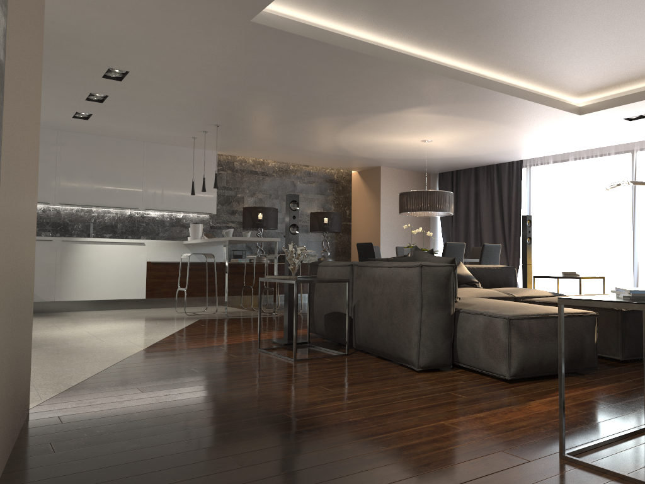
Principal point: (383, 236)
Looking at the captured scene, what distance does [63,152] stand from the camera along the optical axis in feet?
25.4

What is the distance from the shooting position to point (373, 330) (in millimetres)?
3911

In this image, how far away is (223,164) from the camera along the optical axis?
374 inches

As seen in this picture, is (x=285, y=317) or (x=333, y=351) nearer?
(x=333, y=351)

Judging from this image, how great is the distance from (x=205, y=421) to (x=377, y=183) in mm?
8247

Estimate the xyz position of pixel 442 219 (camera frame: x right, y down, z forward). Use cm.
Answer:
(121, -34, 1131)

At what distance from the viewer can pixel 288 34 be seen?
14.5ft

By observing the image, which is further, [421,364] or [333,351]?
[333,351]

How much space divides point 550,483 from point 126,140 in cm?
815

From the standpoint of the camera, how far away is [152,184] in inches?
333

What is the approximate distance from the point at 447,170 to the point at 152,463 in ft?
30.6

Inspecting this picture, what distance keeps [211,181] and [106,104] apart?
268 centimetres

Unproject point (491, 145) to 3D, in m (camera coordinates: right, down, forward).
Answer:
(1.65, -1.39, 8.45)

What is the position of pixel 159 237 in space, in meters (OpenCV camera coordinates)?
(-3.55, 0.02, 8.80)

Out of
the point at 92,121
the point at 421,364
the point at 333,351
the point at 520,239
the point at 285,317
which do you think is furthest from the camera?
the point at 520,239

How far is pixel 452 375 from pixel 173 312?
5.29m

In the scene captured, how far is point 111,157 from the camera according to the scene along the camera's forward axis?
8118mm

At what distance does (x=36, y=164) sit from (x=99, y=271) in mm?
5730

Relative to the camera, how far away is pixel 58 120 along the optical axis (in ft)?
23.5

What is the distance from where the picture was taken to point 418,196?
7.78 meters

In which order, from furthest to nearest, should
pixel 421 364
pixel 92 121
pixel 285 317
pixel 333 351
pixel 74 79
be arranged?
1. pixel 92 121
2. pixel 74 79
3. pixel 285 317
4. pixel 333 351
5. pixel 421 364

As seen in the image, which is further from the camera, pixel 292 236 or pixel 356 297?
pixel 292 236

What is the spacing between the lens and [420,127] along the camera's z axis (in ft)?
24.3
